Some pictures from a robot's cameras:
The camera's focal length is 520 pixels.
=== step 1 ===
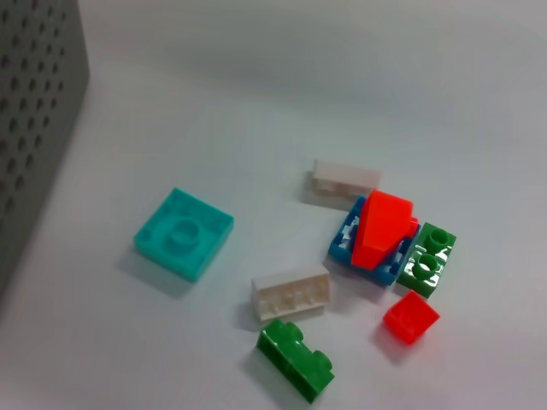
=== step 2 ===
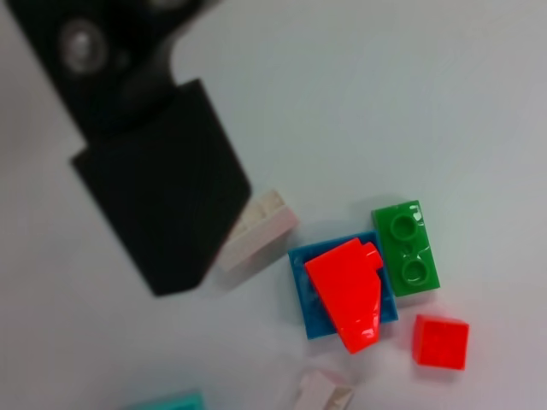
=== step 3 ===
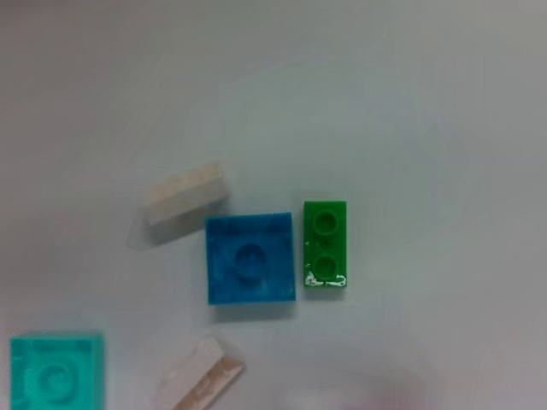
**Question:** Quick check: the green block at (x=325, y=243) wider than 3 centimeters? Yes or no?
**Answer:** No

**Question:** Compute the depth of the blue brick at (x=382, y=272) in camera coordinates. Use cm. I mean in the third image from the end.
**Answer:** 22.5 centimeters

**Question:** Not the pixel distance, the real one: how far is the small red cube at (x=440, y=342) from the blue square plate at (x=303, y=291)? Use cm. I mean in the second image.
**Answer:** 4.9 centimeters

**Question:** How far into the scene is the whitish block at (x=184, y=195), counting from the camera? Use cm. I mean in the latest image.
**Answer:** 18.6 centimeters

